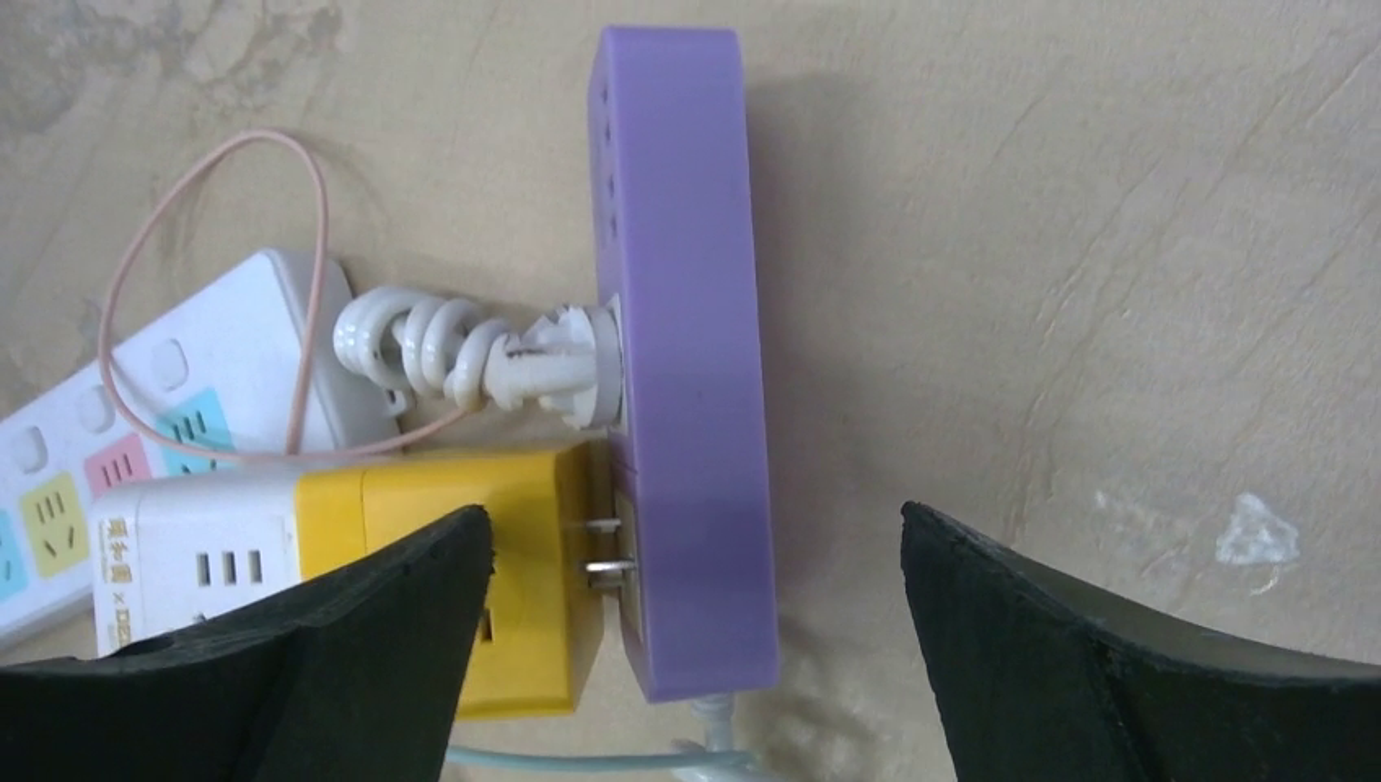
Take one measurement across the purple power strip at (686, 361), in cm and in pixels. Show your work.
Real span ≈ 3.0 cm
Edges: (626, 365), (759, 357)
Span in the image = √((759 - 626)² + (365 - 357)²) = 133 px
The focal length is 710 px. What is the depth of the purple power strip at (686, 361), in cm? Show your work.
Distance = focal length · real span / span in the image = 710 · 3.0 / 133 = 16.0 cm
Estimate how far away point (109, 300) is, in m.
0.262
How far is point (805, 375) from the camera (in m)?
0.202
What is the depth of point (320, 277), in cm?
22.4
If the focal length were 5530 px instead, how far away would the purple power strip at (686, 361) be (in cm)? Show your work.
Distance = focal length · real span / span in the image = 5530 · 3.0 / 133 = 124.7 cm
